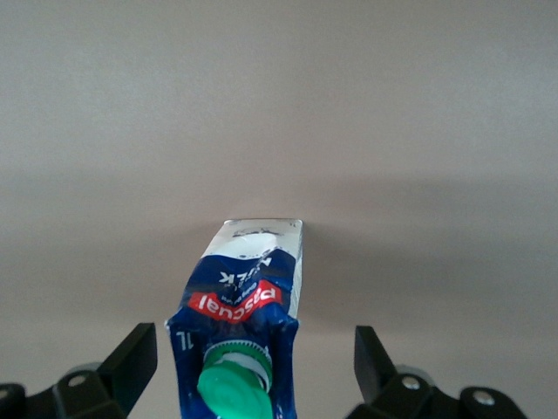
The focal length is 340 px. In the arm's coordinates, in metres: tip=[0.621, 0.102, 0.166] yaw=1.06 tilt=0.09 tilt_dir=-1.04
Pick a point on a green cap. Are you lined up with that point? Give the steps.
Green cap: at (233, 397)
Going straight down, the gripper lands at: (258, 333)
Error right in the picture ≈ -0.008 m
Error up in the picture ≈ -0.011 m
Picture right, in the arm's axes = (cos(yaw), sin(yaw)) = (cos(1.06), sin(1.06)) = (0.489, 0.872)
Picture up, in the arm's axes = (-sin(yaw), cos(yaw)) = (-0.872, 0.489)
Move = error right × picture right + error up × picture up = -0.008 × (0.489, 0.872) + (-0.011) × (-0.872, 0.489) = (0.006, -0.012) m
Target = tip + move = (0.621, 0.102) + (0.006, -0.012) = (0.627, 0.090) m
Distance to move = √(0.006² + (-0.012)²) = 0.013 m
Lined up (within 0.02 m)? 0.013 < 0.02, so yes
